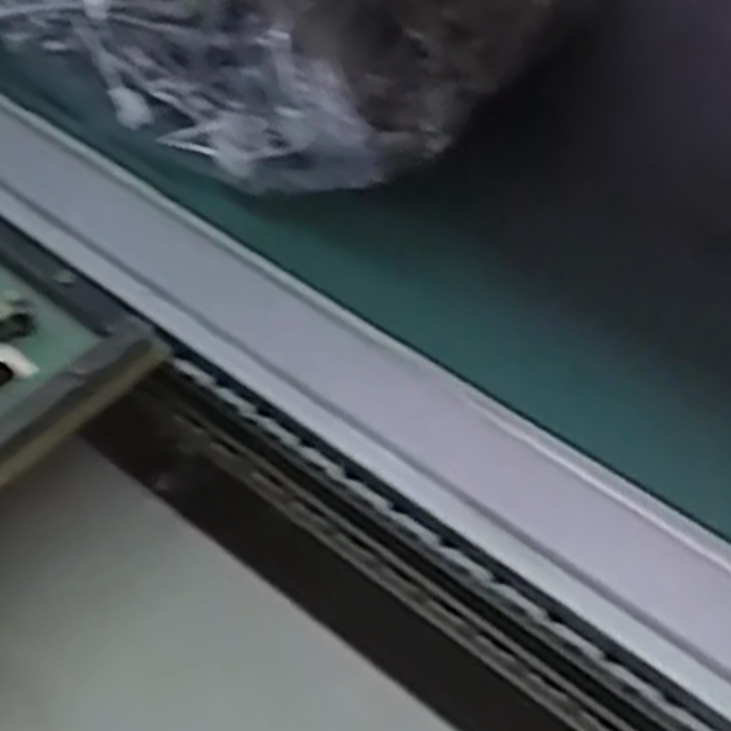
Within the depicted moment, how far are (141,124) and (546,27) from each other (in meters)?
0.183

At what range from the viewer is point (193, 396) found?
394mm

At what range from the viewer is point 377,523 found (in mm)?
368

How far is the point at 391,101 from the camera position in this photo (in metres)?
0.470

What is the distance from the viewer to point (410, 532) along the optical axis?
1.186ft

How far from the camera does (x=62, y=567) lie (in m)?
0.444

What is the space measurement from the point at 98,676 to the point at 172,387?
11.4 centimetres

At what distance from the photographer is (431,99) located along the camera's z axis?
18.08 inches

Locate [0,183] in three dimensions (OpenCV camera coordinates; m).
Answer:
(-0.147, -0.073, 0.430)

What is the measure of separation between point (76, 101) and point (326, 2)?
0.123 metres

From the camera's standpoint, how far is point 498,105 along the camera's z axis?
0.487 m

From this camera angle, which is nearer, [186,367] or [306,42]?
[186,367]

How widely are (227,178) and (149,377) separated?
0.305 feet

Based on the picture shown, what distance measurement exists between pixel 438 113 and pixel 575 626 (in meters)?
0.218

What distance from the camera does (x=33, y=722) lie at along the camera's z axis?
0.405 metres

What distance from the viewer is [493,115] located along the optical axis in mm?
488

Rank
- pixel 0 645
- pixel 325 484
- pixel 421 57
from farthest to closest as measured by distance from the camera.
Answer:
pixel 421 57 > pixel 0 645 > pixel 325 484

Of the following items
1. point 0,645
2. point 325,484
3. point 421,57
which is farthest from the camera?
point 421,57

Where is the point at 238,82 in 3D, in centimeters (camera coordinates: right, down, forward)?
(-5.4, -12.2, 46.5)

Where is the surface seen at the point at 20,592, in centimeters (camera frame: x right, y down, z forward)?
(-13.7, 9.0, 43.6)

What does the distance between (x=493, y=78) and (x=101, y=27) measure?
0.177m

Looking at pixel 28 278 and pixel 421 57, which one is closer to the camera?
pixel 28 278

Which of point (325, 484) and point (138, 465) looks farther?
point (138, 465)
